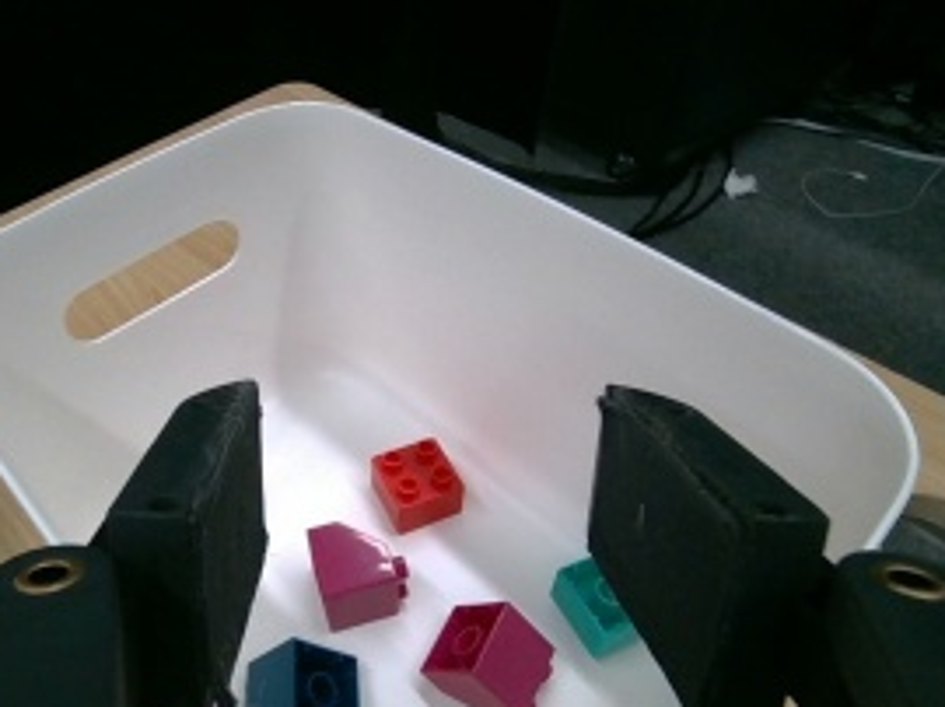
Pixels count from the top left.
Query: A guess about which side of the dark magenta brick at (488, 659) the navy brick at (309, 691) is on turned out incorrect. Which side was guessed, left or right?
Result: Right
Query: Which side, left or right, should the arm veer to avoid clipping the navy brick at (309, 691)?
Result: Right
